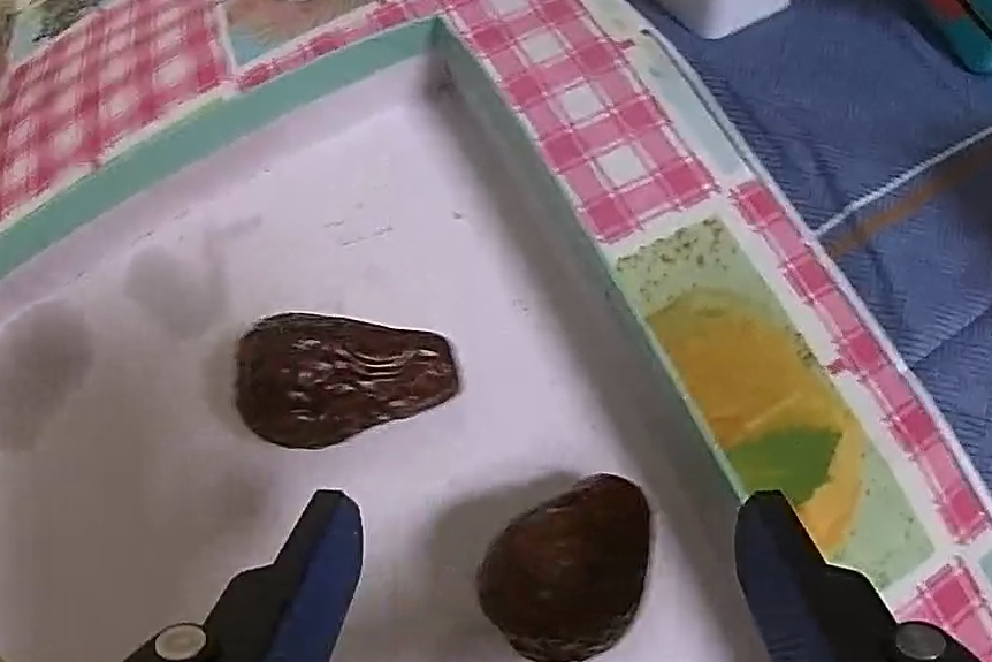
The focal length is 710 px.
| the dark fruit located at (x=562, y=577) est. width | 0.037 m. |
